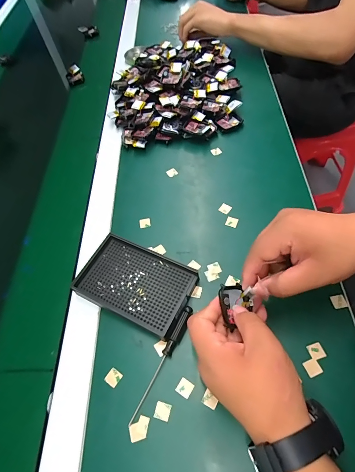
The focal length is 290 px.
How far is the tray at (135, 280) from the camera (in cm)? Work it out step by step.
Edges: (89, 259), (184, 307)
Physical span across the view ≈ 13.5 cm
Span in pixels = √((184 − 89)² + (307 − 259)²) = 106 px
Distance from the camera = focal length × physical span ÷ span in pixels = 290 × 13.5 ÷ 106 = 36.9 cm
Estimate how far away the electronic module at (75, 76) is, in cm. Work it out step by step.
Edges: (71, 65), (79, 84)
Physical span across the view ≈ 4.9 cm
Span in pixels = √((79 − 71)² + (84 − 65)²) = 21 px
Distance from the camera = focal length × physical span ÷ span in pixels = 290 × 4.9 ÷ 21 = 67.7 cm
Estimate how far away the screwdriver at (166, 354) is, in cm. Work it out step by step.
Edges: (190, 307), (128, 426)
Physical span across the view ≈ 14.8 cm
Span in pixels = √((190 − 128)² + (426 − 307)²) = 134 px
Distance from the camera = focal length × physical span ÷ span in pixels = 290 × 14.8 ÷ 134 = 32.0 cm
